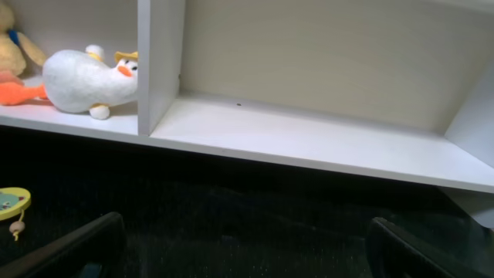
In a straight line, how far is the white duck plush near (88, 86) from the fingertips? A rough figure will do. Tell me briefly.
Answer: approx 297 mm
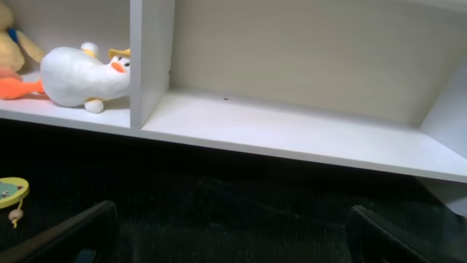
In a straight line, how far is the white duck plush from the fingertips? A rough figure will do. Tell me briefly.
Answer: approx 296 mm
